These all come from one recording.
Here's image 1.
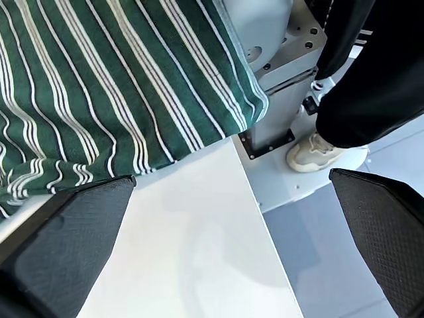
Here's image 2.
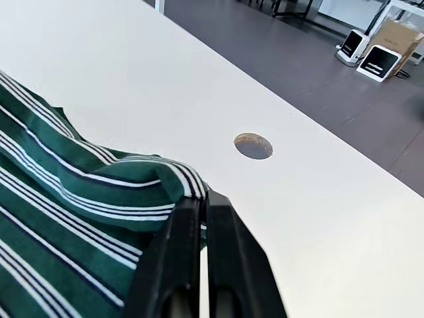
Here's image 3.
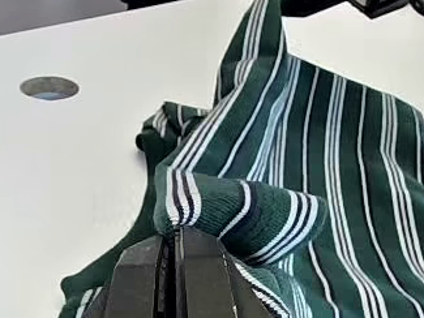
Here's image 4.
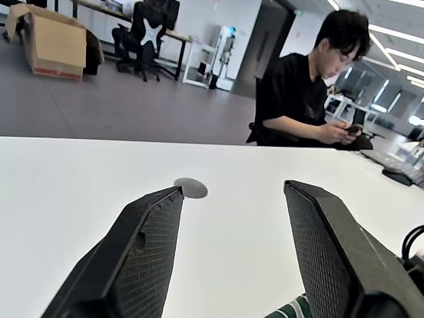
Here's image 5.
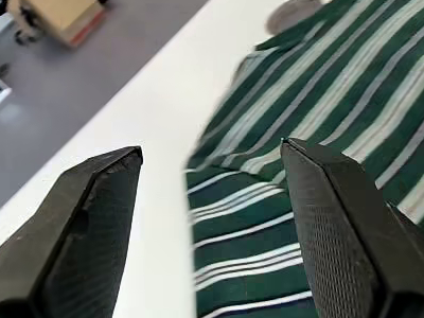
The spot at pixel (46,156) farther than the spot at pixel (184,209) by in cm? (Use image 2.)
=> 10.1 cm.
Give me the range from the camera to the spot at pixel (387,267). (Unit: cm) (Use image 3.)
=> 24.4 cm.
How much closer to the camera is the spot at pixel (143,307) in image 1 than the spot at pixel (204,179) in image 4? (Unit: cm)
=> 25.4 cm.
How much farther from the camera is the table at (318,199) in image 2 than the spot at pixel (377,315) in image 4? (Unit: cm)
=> 18.2 cm.
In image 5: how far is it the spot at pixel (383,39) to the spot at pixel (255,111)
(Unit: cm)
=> 11.5 cm.
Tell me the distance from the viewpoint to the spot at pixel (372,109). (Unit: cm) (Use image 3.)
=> 35.7 cm.
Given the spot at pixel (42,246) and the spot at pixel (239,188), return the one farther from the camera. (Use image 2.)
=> The spot at pixel (239,188).
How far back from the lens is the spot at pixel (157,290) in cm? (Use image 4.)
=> 6.9 cm.
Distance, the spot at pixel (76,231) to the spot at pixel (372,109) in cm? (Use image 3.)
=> 25.6 cm.
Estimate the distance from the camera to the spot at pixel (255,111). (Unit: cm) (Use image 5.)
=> 28.9 cm.
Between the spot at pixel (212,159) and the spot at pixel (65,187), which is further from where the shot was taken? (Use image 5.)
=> The spot at pixel (212,159).
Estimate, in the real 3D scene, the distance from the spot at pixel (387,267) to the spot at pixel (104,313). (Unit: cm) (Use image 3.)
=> 22.0 cm.
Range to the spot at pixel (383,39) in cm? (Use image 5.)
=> 26.2 cm.
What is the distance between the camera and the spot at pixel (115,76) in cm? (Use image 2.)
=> 31.4 cm.
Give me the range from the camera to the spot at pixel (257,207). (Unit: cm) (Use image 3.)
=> 11.5 cm.
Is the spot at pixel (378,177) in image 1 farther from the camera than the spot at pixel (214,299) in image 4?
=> No.
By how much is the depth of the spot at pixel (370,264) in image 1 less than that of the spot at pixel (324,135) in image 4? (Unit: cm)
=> 91.0 cm.
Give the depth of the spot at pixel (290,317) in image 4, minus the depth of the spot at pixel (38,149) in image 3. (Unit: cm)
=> -9.9 cm.
